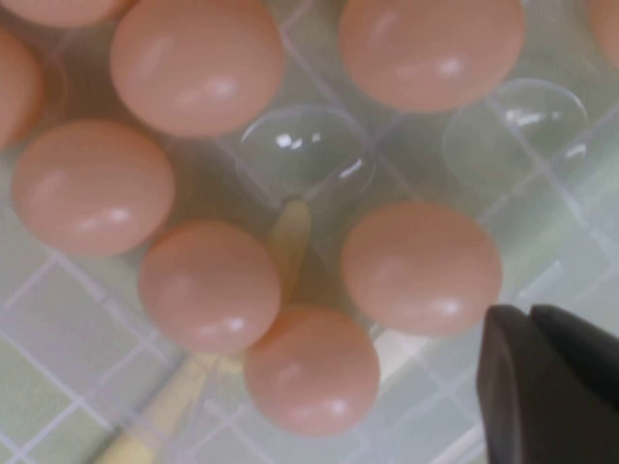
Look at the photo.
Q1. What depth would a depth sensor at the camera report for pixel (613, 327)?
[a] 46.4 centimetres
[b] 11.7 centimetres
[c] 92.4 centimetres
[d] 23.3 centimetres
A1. [d] 23.3 centimetres

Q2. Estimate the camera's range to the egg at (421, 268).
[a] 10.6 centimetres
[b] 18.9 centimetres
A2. [b] 18.9 centimetres

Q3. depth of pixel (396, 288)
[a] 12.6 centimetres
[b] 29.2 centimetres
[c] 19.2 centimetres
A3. [c] 19.2 centimetres

